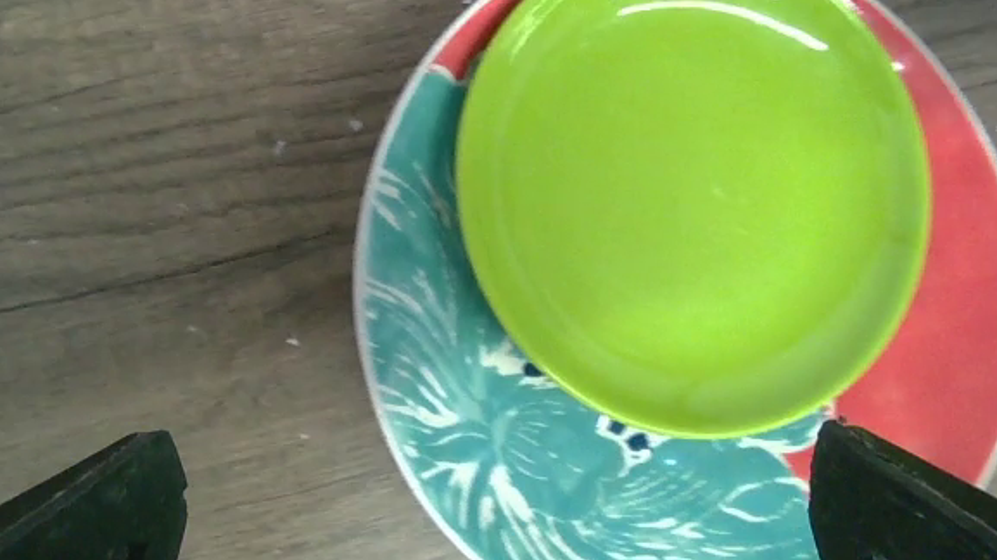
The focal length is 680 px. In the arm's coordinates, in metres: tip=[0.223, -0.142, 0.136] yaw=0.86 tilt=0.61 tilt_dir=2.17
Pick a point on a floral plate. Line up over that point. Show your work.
Floral plate: at (450, 356)
Where the gripper would land: (433, 402)
Offset right in the picture ≈ 0.005 m
Offset up in the picture ≈ 0.012 m
Picture right, in the arm's axes = (cos(yaw), sin(yaw)) = (cos(0.86), sin(0.86)) = (0.652, 0.758)
Picture up, in the arm's axes = (-sin(yaw), cos(yaw)) = (-0.758, 0.652)
Move = offset right × picture right + offset up × picture up = 0.005 × (0.652, 0.758) + 0.012 × (-0.758, 0.652) = (-0.006, 0.012) m
New position = tip + move = (0.223, -0.142) + (-0.006, 0.012) = (0.217, -0.130) m
Length of the move = √((-0.006)² + 0.012²) = 0.013 m
Lined up already (within 0.02 m)? 0.013 < 0.02, so yes
